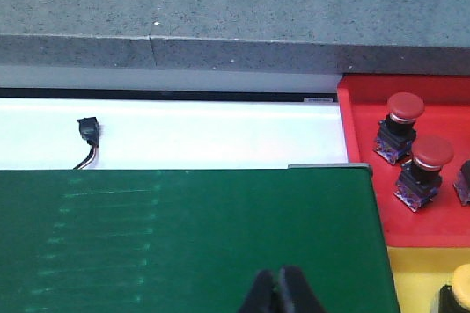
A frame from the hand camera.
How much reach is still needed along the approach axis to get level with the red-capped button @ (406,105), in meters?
0.347

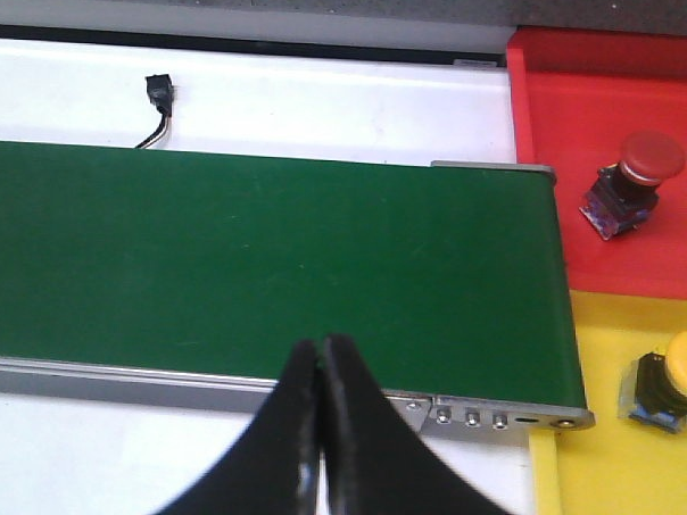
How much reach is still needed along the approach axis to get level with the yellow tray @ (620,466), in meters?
0.160

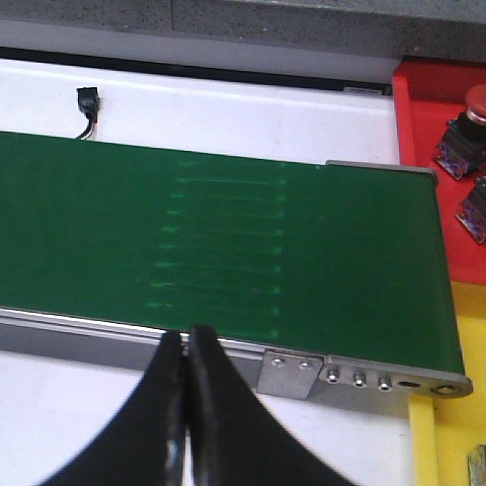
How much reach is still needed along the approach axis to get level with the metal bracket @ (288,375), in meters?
0.155

